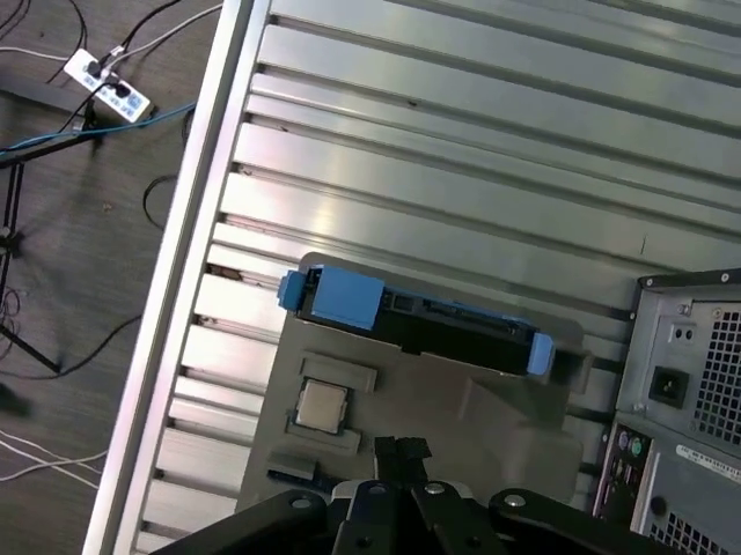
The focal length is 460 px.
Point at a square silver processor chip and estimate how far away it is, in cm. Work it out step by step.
Pixel: (320, 411)
Edge pixels: (299, 401), (344, 412)
Apparent size = √((344 - 299)² + (412 - 401)²) = 46 px
Physical size ≈ 3.3 cm
Depth = focal length · physical size / apparent size = 460 · 3.3 / 46 = 33.0 cm
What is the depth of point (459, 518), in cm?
10.0
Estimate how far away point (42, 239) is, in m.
1.186
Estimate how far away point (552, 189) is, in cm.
35.3
